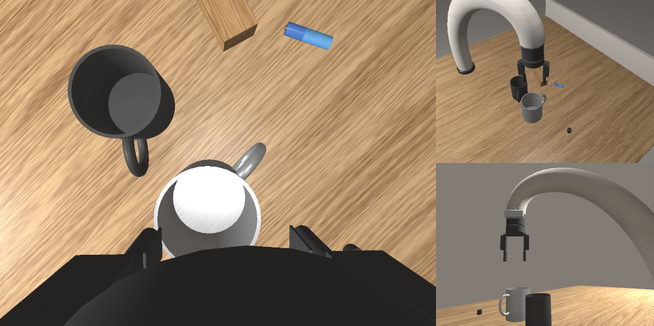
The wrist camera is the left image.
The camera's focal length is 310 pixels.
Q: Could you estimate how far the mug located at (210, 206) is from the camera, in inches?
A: 13.6 in
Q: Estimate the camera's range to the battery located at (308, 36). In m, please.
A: 0.325 m
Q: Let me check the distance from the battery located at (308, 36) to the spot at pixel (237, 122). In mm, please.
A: 116 mm
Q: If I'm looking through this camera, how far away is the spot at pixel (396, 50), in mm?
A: 341 mm
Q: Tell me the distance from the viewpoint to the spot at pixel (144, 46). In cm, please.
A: 33.7 cm
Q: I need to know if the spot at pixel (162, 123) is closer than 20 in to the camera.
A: yes
